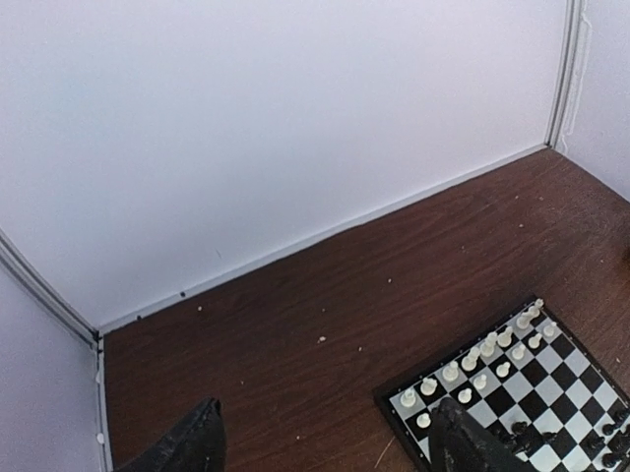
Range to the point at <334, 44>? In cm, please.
40.9 centimeters
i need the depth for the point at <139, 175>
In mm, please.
408 millimeters
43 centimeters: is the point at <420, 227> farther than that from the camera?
Yes
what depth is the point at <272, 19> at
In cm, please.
35.5 centimeters
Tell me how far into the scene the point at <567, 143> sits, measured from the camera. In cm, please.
71.9 centimeters
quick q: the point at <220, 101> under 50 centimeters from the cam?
Yes
